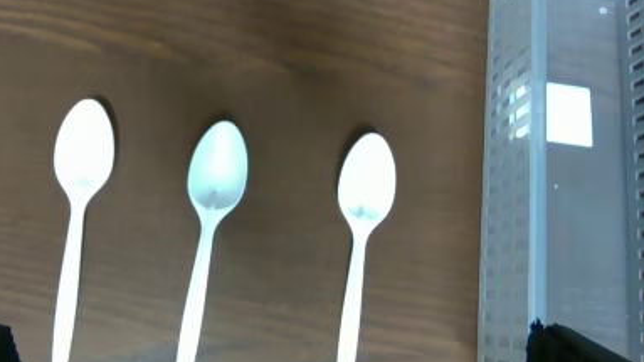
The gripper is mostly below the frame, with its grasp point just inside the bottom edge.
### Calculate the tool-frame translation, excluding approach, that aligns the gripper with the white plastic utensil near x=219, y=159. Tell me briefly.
Shift 3.0 cm left and 8.1 cm down.

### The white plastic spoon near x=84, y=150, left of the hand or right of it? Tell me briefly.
Left.

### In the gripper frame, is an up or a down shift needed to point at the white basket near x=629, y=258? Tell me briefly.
It's down in the gripper's frame.

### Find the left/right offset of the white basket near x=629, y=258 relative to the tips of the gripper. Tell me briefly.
Approximately 24.6 cm right.

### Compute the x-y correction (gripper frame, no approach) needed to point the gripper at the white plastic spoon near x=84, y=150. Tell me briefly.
Shift 11.5 cm left and 7.5 cm down.

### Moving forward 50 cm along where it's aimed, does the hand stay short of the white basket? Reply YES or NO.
NO

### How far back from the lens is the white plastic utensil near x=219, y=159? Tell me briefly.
About 35.0 cm from the camera.

